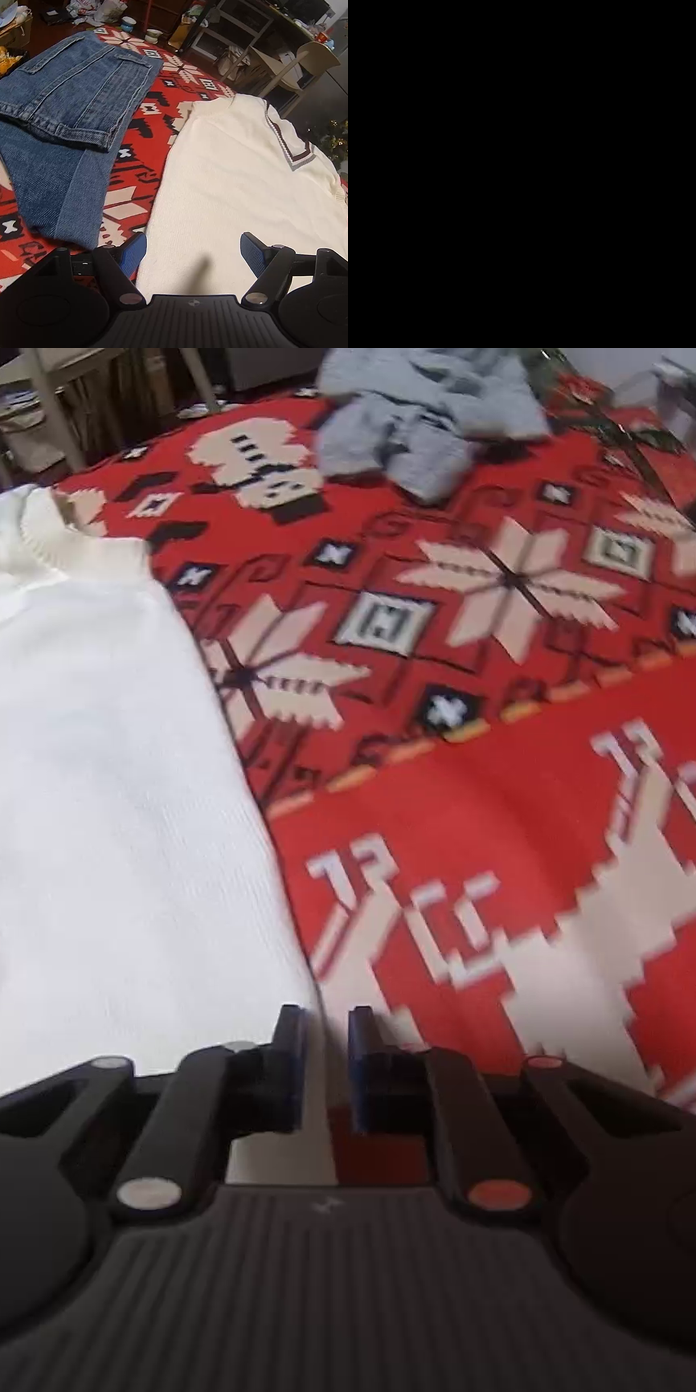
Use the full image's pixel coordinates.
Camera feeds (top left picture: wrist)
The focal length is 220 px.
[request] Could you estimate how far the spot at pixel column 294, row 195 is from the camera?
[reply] 0.319m
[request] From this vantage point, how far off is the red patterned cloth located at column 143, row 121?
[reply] 0.269m
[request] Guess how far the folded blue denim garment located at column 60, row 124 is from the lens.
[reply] 0.182m
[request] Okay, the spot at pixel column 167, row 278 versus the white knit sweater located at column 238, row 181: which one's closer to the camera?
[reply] the spot at pixel column 167, row 278
